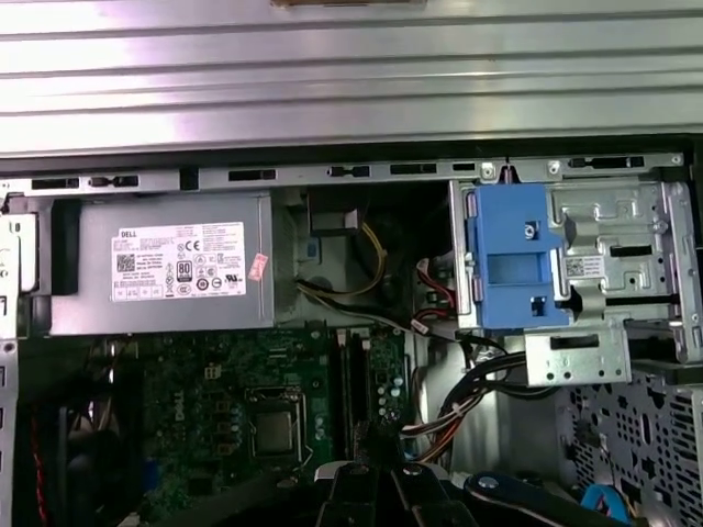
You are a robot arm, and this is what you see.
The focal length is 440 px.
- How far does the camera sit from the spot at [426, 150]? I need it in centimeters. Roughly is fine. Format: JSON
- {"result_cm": 25}
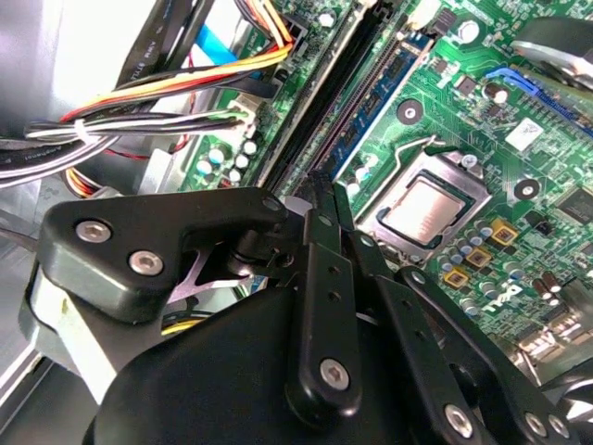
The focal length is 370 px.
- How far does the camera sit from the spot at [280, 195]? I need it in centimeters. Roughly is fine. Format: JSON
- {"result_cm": 20}
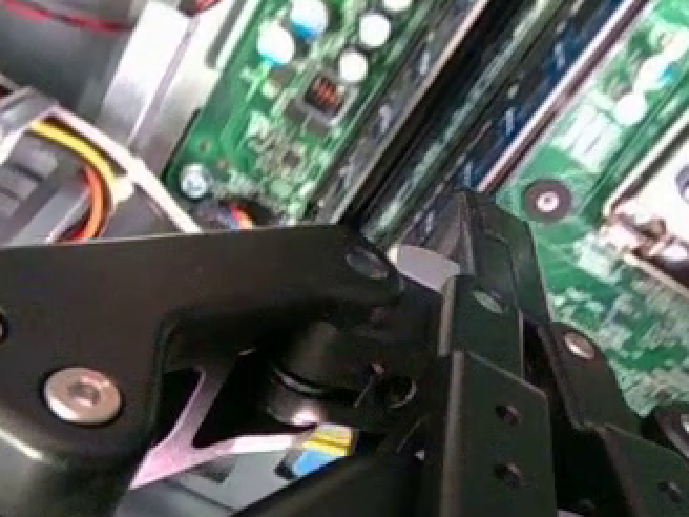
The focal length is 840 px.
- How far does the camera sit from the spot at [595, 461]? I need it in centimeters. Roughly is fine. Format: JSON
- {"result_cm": 10}
